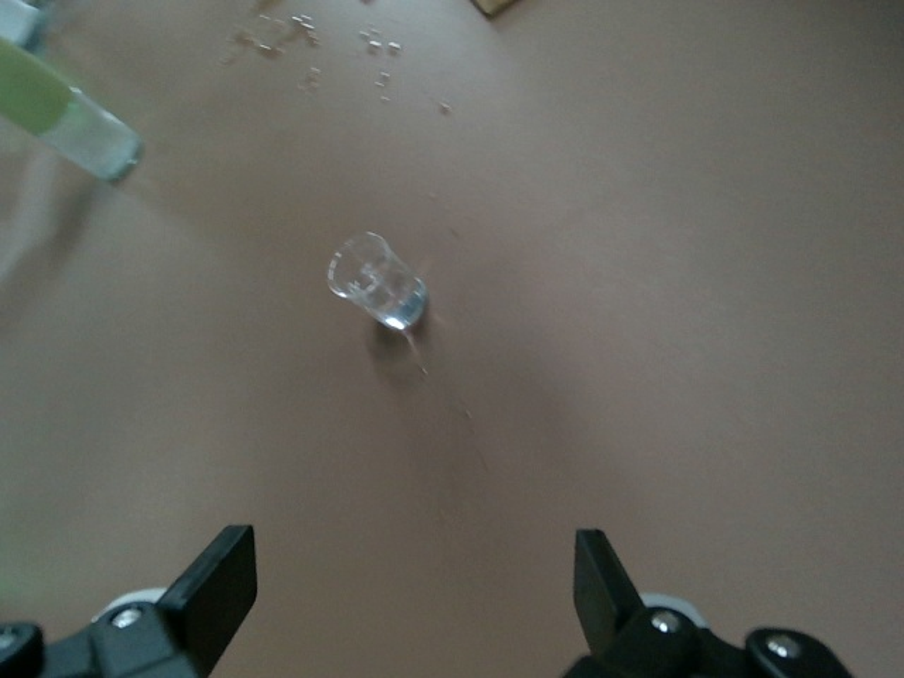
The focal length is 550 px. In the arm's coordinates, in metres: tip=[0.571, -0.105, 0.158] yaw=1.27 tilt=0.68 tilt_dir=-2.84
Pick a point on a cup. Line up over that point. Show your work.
Cup: pixel (356, 267)
Spot straight below the gripper: (561, 561)
Gap right in the picture: about -0.143 m
Gap up in the picture: about 0.225 m
Picture right, in the arm's axes = (cos(yaw), sin(yaw)) = (cos(1.27), sin(1.27)) = (0.296, 0.955)
Picture up, in the arm's axes = (-sin(yaw), cos(yaw)) = (-0.955, 0.296)
Move = gap right * picture right + gap up * picture up = -0.143 * (0.296, 0.955) + 0.225 * (-0.955, 0.296) = (-0.257, -0.070) m
New position = tip + move = (0.571, -0.105) + (-0.257, -0.070) = (0.314, -0.175) m
Distance to move = sqrt((-0.257)^2 + (-0.070)^2) = 0.266 m
Lined up already (within 0.02 m)? 0.266 >= 0.02, so no
